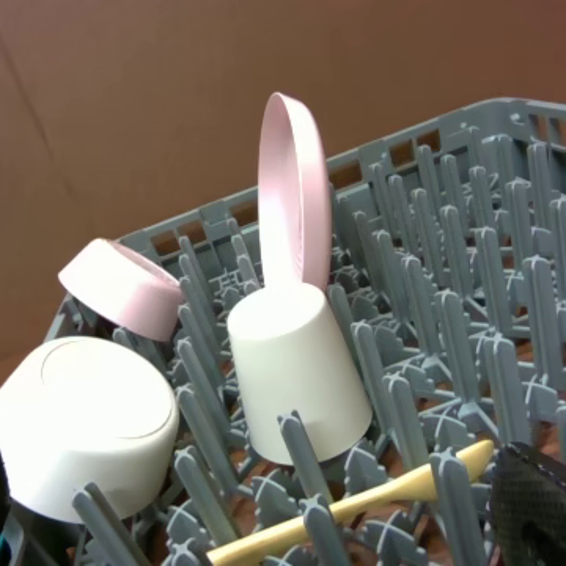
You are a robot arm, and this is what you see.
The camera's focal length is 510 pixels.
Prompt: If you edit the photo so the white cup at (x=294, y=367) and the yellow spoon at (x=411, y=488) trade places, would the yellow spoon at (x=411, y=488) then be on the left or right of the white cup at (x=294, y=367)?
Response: left

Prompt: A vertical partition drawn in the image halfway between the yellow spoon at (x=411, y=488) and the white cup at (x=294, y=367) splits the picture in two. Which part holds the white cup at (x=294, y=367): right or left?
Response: left

